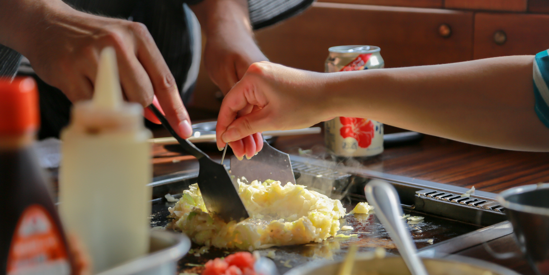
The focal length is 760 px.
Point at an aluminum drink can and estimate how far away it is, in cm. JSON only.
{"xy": [353, 127], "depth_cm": 86.7}
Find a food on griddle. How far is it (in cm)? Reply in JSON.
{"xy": [265, 216], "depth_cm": 69.6}
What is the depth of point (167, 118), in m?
0.660
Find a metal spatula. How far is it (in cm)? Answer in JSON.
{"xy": [211, 180], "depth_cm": 63.7}
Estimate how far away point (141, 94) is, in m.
0.635
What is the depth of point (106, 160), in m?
0.402
